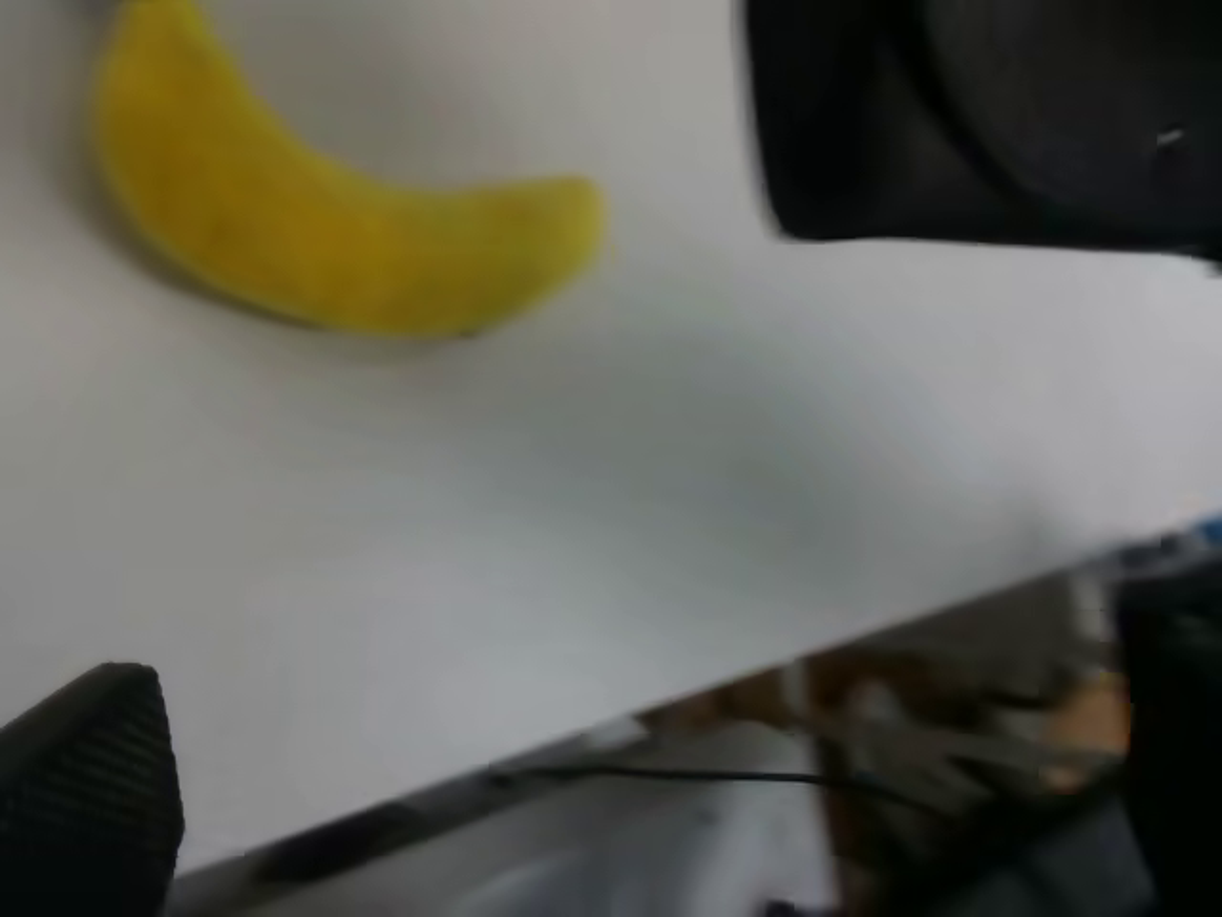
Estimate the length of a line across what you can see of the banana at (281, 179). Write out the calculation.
Physical size: about 14.3 cm
Edges: (96, 96), (539, 297)
Size in the image = sqrt((539 - 96)^2 + (297 - 96)^2) = 486 px
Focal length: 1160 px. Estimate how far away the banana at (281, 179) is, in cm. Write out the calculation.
Depth = focal length * physical size / size in the image = 1160 * 14.3 / 486 = 34.1 cm
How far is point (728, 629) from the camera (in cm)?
46.3
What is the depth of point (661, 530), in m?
0.449
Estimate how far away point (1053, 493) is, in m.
0.580
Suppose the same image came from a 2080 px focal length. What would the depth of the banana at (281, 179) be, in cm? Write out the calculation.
Depth = focal length * physical size / size in the image = 2080 * 14.3 / 486 = 61.2 cm
